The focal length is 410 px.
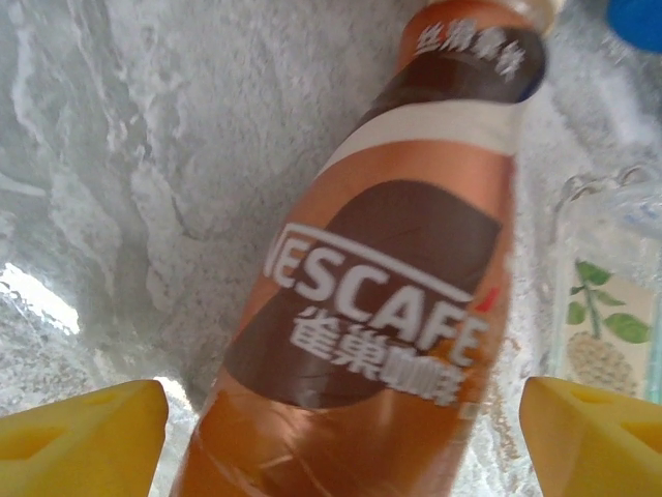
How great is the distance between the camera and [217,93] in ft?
0.346

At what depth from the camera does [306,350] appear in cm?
6.8

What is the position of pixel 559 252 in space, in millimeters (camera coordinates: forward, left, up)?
(151, -83, -1)

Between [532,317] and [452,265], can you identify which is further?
[532,317]

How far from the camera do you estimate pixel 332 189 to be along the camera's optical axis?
0.259ft

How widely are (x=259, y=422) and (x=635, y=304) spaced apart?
0.379ft

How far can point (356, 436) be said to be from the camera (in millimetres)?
66

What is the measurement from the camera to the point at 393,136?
80 millimetres

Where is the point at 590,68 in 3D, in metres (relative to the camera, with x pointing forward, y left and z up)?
(0.139, -0.088, 0.062)

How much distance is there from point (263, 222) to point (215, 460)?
64mm

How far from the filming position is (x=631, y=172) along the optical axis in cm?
15.4

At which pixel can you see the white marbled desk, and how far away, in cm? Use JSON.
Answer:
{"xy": [155, 155], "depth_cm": 10.4}

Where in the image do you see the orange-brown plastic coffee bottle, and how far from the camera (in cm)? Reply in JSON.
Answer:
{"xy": [398, 280], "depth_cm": 7.0}

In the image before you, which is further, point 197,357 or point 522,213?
point 522,213

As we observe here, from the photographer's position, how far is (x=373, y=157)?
0.260ft

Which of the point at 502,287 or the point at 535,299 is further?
the point at 535,299

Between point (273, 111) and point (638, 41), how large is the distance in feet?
0.367

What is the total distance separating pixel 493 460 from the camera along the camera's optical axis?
161 mm

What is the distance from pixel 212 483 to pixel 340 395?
2.6cm
